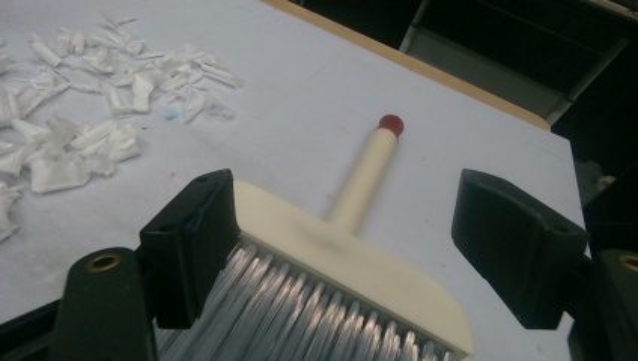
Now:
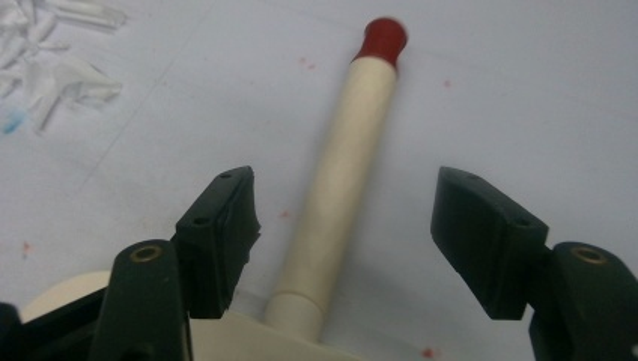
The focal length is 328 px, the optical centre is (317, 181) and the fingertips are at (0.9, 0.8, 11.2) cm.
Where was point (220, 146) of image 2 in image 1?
[292, 156]
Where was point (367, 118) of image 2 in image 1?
[381, 157]
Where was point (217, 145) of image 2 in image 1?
[290, 155]
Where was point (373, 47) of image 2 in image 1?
[387, 125]
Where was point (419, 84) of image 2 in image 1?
[408, 153]
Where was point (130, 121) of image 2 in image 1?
[240, 131]
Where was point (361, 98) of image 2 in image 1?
[379, 146]
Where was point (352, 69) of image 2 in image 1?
[375, 132]
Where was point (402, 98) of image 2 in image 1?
[399, 157]
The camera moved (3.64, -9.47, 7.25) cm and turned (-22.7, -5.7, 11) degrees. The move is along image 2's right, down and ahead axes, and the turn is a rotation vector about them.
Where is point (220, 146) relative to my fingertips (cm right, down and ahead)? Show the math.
In image 1: (292, 156)
Lens distortion: small
With the camera's turn undone = (292, 156) rotated by (22.7, 5.7, -11) degrees = (306, 17)
Disparity in y = 17 - 146 = -129 px
Pixels from centre = 17 - 181 = -164 px
Depth = (focal length × move down - pixels from centre × move ahead) / disparity = (328 × (-9.47) - (-164) × 7.25) / (-129) = (-3106.16 - (-1189)) / (-129) = -1917.16 / (-129) = 14.9 cm
Right of the camera = (x - centre x) × depth / focal length = (220 - 317) × 14.9 / 328 = -4.4 cm
Down from the camera = (y - centre y) × depth / focal length = (146 - 181) × 14.9 / 328 = -1.6 cm
From the fingertips = (right, down, depth) - fingertips = (-4.4, -1.6, 14.9) - (0.9, 0.8, 11.2) = (-5.3, -2.4, 3.7) cm
Would the fingertips close on that exact spot? no
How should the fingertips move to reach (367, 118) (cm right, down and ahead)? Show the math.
In image 1: (381, 157)
Lens distortion: small
With the camera's turn undone = (381, 157) rotated by (22.7, 5.7, -11) degrees = (406, -5)
Disparity in y = -5 - 118 = -123 px
Pixels from centre = -5 - 181 = -186 px
Depth = (focal length × move down - pixels from centre × move ahead) / disparity = (328 × (-9.47) - (-186) × 7.25) / (-123) = (-3106.16 - (-1348.5)) / (-123) = -1757.66 / (-123) = 14.3 cm
Right of the camera = (x - centre x) × depth / focal length = (367 - 317) × 14.3 / 328 = 2.2 cm
Down from the camera = (y - centre y) × depth / focal length = (118 - 181) × 14.3 / 328 = -2.7 cm
From the fingertips = (right, down, depth) - fingertips = (2.2, -2.7, 14.3) - (0.9, 0.8, 11.2) = (1.3, -3.5, 3.1) cm
Would the fingertips close on that exact spot? no
